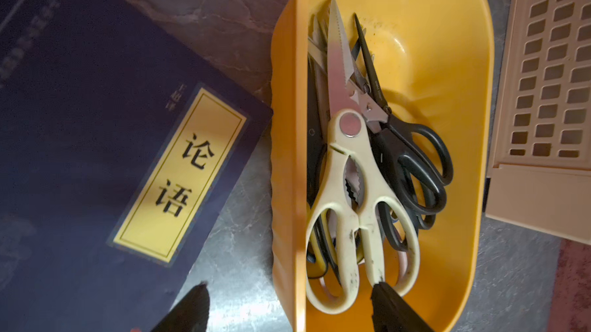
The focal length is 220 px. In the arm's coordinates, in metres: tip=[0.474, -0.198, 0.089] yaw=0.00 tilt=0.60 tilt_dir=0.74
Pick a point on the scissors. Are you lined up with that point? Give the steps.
Scissors: at (348, 140)
Going straight down, the gripper lands at: (244, 235)
Gap right in the picture ≈ 0.060 m
Gap up in the picture ≈ 0.063 m
Picture right, in the arm's axes = (cos(yaw), sin(yaw)) = (cos(0.00), sin(0.00)) = (1.000, 0.000)
Picture up, in the arm's axes = (-sin(yaw), cos(yaw)) = (0.000, 1.000)
Move = gap right * picture right + gap up * picture up = 0.060 * (1.000, 0.000) + 0.063 * (0.000, 1.000) = (0.060, 0.063) m
Goal = tip + move = (0.474, -0.198) + (0.060, 0.063) = (0.534, -0.135) m
Distance to move = sqrt(0.060^2 + 0.063^2) = 0.087 m
Lined up (within 0.02 m)? 0.087 >= 0.02, so no
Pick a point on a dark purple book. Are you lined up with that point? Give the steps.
Dark purple book: at (118, 132)
Going straight down, the gripper lands at: (244, 235)
Gap right in the picture ≈ -0.068 m
Gap up in the picture ≈ 0.067 m
Picture right, in the arm's axes = (cos(yaw), sin(yaw)) = (cos(0.00), sin(0.00)) = (1.000, 0.000)
Picture up, in the arm's axes = (-sin(yaw), cos(yaw)) = (0.000, 1.000)
Move = gap right * picture right + gap up * picture up = -0.068 * (1.000, 0.000) + 0.067 * (0.000, 1.000) = (-0.068, 0.067) m
Goal = tip + move = (0.474, -0.198) + (-0.068, 0.067) = (0.406, -0.131) m
Distance to move = sqrt((-0.068)^2 + 0.067^2) = 0.095 m
Lined up (within 0.02 m)? 0.095 >= 0.02, so no
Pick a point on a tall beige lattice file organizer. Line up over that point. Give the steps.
Tall beige lattice file organizer: at (548, 192)
Going straight down, the gripper lands at: (244, 235)
Gap right in the picture ≈ 0.331 m
Gap up in the picture ≈ 0.012 m
Picture right, in the arm's axes = (cos(yaw), sin(yaw)) = (cos(0.00), sin(0.00)) = (1.000, 0.000)
Picture up, in the arm's axes = (-sin(yaw), cos(yaw)) = (0.000, 1.000)
Move = gap right * picture right + gap up * picture up = 0.331 * (1.000, 0.000) + 0.012 * (0.000, 1.000) = (0.331, 0.012) m
Goal = tip + move = (0.474, -0.198) + (0.331, 0.012) = (0.805, -0.186) m
Distance to move = sqrt(0.331^2 + 0.012^2) = 0.331 m
Lined up before moving (within 0.02 m)? 0.331 >= 0.02, so no
